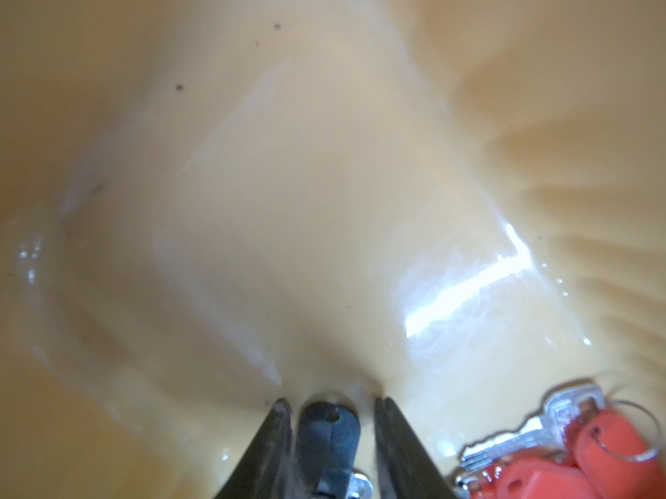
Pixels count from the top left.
Question: The surface at x=604, y=426 — depth?
(1) 7.1 inches
(2) 2.0 inches
(3) 3.8 inches
(4) 1.1 inches
Answer: (3) 3.8 inches

Question: Now find how far the surface at x=468, y=113 is from the surface at x=604, y=426.
(1) 6.5 inches
(2) 14.1 inches
(3) 4.4 inches
(4) 9.6 inches
Answer: (3) 4.4 inches

Question: depth of the surface at x=160, y=341
(1) 2.1 inches
(2) 3.6 inches
(3) 1.2 inches
Answer: (2) 3.6 inches

Question: Could you tell me how far apart the surface at x=265, y=463 and the surface at x=286, y=198 really are?
(1) 2.5 inches
(2) 1.6 inches
(3) 3.7 inches
Answer: (1) 2.5 inches

